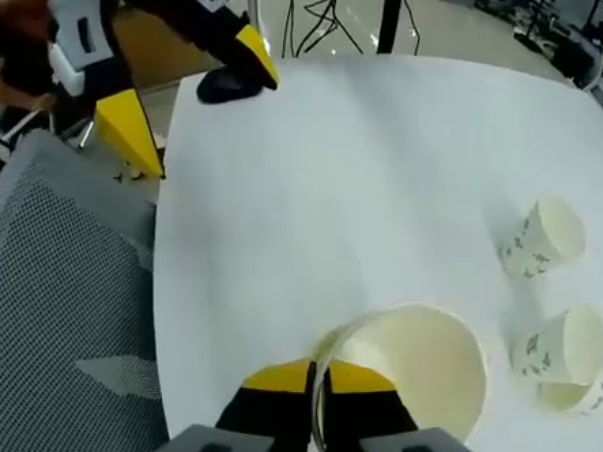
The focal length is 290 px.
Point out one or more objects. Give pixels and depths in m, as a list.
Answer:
- loose cups [545,237]: 0.178 m

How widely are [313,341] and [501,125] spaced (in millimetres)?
430

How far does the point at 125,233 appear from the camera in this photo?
0.827 feet

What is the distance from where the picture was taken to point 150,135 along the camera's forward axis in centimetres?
12.1

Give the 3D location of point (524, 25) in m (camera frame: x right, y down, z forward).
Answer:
(3.256, -2.982, 2.419)

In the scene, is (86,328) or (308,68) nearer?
(86,328)

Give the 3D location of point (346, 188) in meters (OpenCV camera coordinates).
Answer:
(0.047, -0.039, 0.293)

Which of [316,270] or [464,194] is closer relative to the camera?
[316,270]

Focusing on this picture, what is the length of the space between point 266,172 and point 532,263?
291 mm

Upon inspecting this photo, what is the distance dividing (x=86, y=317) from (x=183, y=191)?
0.555ft

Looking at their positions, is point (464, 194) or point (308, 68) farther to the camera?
point (308, 68)

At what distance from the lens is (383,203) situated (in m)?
0.284

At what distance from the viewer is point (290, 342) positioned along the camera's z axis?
22.0cm

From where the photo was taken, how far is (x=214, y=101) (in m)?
0.367

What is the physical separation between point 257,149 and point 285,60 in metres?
0.219

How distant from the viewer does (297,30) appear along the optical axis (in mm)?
1919

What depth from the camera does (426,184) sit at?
0.297 metres

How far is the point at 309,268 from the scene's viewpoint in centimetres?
25.1
